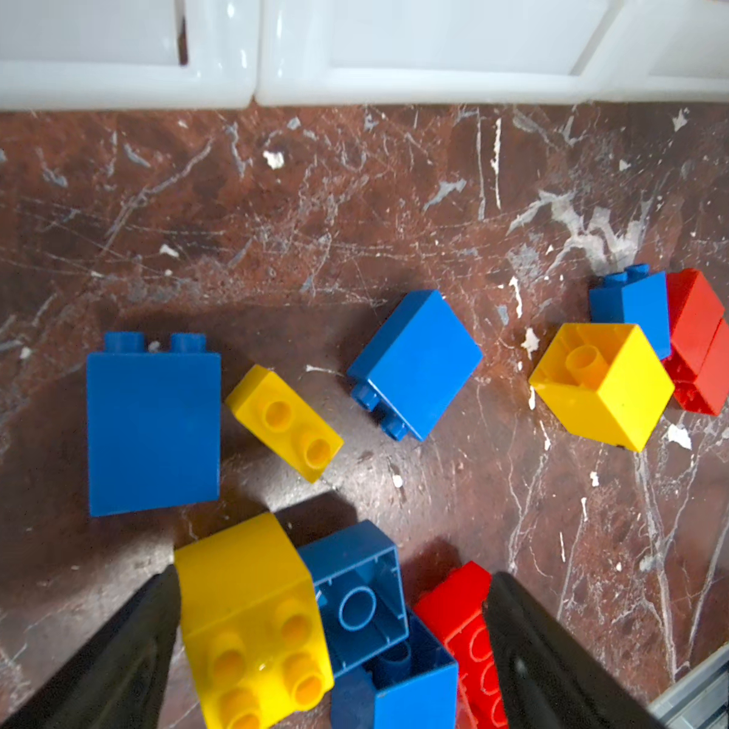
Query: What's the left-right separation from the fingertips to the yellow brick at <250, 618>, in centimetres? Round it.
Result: left by 2cm
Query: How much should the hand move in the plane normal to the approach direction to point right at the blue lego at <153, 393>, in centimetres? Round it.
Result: left by 5cm, then up by 3cm
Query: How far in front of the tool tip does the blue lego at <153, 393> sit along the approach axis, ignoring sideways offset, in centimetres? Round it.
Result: 3cm
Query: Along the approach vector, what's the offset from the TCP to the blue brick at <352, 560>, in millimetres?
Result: 24mm
